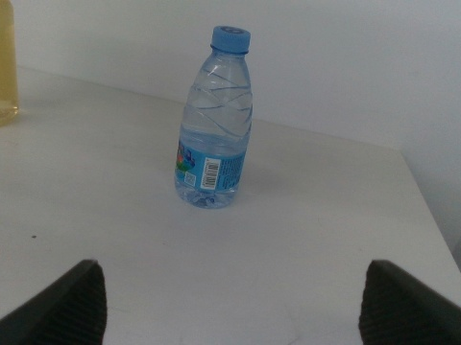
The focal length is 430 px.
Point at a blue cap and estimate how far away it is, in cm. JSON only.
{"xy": [230, 37], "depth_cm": 35.1}
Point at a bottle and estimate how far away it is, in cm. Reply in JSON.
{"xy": [215, 127], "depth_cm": 38.1}
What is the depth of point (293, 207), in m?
0.45
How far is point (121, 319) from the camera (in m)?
0.29
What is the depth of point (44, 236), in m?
0.35
